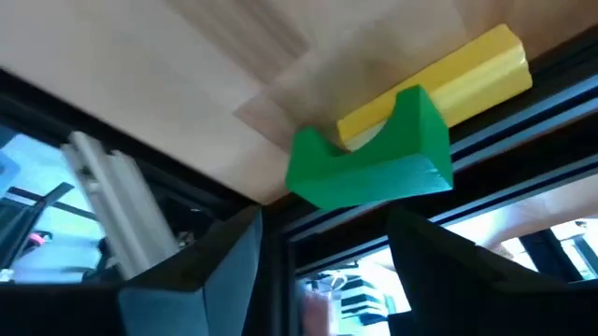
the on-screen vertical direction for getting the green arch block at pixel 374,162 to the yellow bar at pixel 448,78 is up
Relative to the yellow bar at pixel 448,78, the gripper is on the left.
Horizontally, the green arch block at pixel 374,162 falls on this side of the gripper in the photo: right
